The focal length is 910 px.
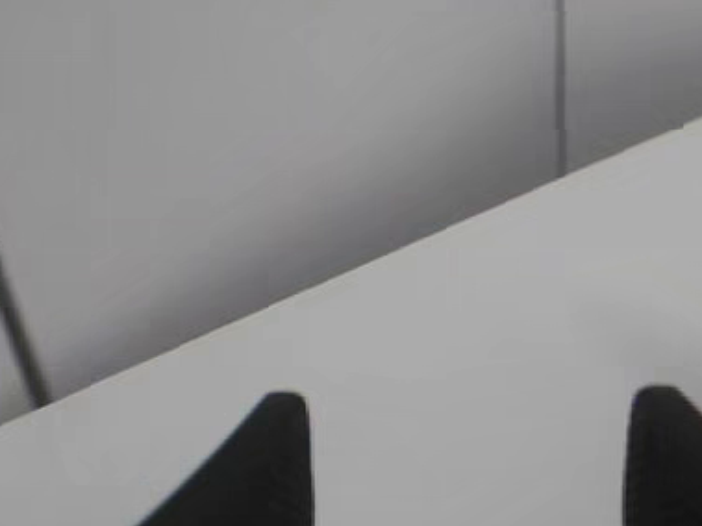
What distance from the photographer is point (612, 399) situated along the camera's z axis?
1.267 ft

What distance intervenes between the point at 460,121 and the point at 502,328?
0.541 ft

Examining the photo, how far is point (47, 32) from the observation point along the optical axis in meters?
0.407

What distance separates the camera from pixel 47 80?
1.366 feet

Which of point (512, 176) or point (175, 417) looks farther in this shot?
point (512, 176)

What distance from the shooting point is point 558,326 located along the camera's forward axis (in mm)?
430

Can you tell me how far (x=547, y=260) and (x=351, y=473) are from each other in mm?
167

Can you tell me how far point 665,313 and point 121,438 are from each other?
0.254m

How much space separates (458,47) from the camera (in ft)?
1.723

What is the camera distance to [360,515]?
0.358 metres

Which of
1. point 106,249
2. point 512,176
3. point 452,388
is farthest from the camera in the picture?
point 512,176

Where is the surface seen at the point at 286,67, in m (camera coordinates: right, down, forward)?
(-0.034, -0.102, 0.473)

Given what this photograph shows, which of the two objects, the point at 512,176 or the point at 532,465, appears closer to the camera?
the point at 532,465

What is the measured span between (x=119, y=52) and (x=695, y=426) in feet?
1.225

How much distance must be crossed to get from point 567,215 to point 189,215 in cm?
20.8

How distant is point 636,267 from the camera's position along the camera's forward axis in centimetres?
46.1

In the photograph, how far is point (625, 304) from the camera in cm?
43.7

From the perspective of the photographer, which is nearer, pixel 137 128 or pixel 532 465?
pixel 532 465

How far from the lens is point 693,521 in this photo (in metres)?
0.091

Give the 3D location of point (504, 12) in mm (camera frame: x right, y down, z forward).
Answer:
(92, -150, 531)

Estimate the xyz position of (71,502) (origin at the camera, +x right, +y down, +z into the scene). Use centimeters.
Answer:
(-11.1, 9.5, 39.1)

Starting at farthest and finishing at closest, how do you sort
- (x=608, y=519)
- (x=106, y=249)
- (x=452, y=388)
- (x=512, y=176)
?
1. (x=512, y=176)
2. (x=106, y=249)
3. (x=452, y=388)
4. (x=608, y=519)

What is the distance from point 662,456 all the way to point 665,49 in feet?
1.897
